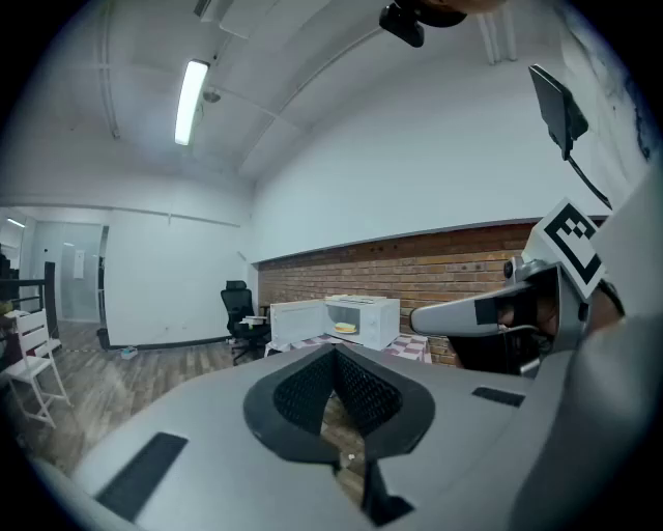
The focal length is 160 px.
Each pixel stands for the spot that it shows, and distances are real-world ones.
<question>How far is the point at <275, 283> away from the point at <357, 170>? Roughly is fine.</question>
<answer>1.9 meters</answer>
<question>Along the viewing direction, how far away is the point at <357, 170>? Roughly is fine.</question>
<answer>1.2 meters</answer>
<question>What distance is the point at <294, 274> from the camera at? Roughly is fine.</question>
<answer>1.9 meters</answer>
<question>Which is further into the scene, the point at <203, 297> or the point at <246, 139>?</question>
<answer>the point at <203, 297></answer>
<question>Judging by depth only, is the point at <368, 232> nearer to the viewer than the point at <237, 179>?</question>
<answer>yes</answer>
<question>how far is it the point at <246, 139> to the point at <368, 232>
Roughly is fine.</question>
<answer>2.5 meters</answer>
